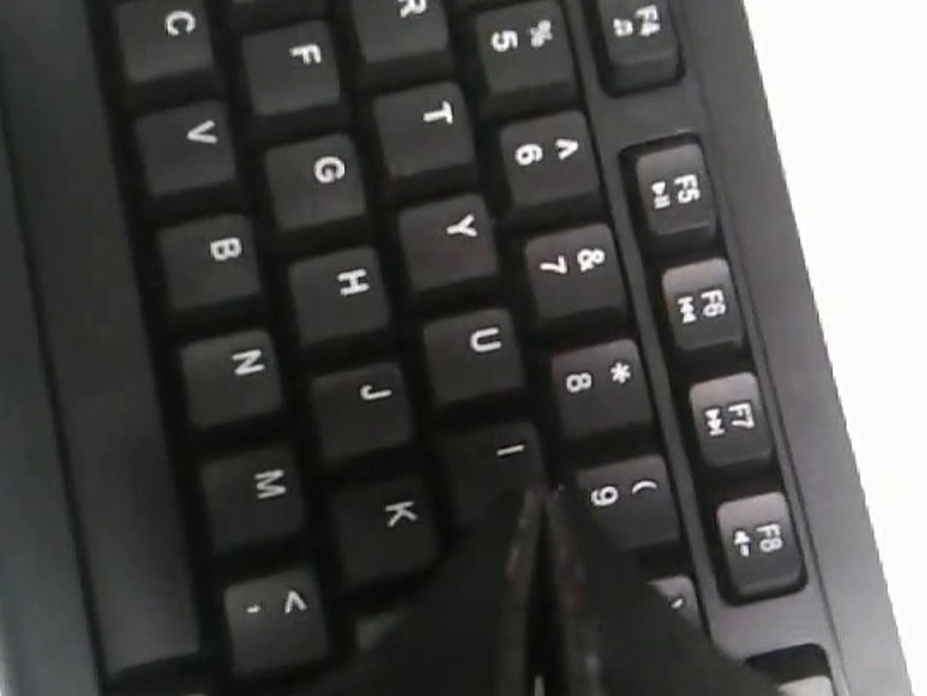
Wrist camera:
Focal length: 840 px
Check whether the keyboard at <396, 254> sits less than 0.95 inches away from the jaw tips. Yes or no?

no

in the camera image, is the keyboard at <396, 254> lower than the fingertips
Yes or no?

no

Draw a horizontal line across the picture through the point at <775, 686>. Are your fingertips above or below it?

above

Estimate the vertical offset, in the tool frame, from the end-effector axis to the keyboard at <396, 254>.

up by 1.6 inches

